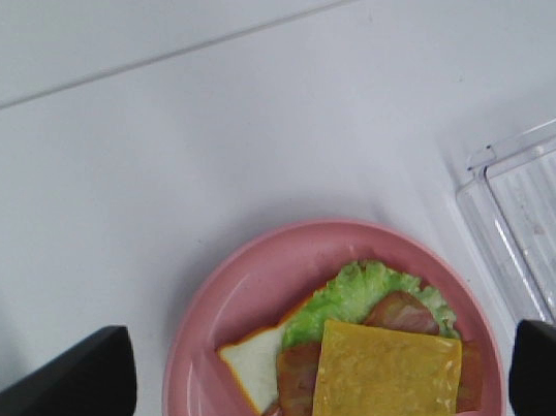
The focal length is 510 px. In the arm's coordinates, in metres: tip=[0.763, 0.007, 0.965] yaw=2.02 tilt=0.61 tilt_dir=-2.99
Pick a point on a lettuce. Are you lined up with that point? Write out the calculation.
Lettuce: pixel (362, 283)
Going straight down, the gripper lands at: (250, 344)
Error right in the image ≈ 0.068 m
Error up in the image ≈ 0.038 m
Image right, in the arm's axes = (cos(yaw), sin(yaw)) = (cos(2.02), sin(2.02)) = (-0.434, 0.901)
Image up, in the arm's axes = (-sin(yaw), cos(yaw)) = (-0.901, -0.434)
Move = error right × image right + error up × image up = 0.068 × (-0.434, 0.901) + 0.038 × (-0.901, -0.434) = (-0.064, 0.045) m
Goal = tip + move = (0.763, 0.007) + (-0.064, 0.045) = (0.699, 0.052) m
Distance to move = √((-0.064)² + 0.045²) = 0.078 m
Lined up (within 0.02 m)? 0.078 ≥ 0.02, so no
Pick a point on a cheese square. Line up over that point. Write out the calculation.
Cheese square: pixel (388, 382)
Going straight down, the gripper lands at: (250, 344)
Error right in the image ≈ 0.082 m
Error up in the image ≈ -0.022 m
Image right, in the arm's axes = (cos(yaw), sin(yaw)) = (cos(2.02), sin(2.02)) = (-0.434, 0.901)
Image up, in the arm's axes = (-sin(yaw), cos(yaw)) = (-0.901, -0.434)
Move = error right × image right + error up × image up = 0.082 × (-0.434, 0.901) + (-0.022) × (-0.901, -0.434) = (-0.016, 0.083) m
Goal = tip + move = (0.763, 0.007) + (-0.016, 0.083) = (0.747, 0.090) m
Distance to move = √((-0.016)² + 0.083²) = 0.085 m
Already lined up (within 0.02 m)? 0.085 ≥ 0.02, so no
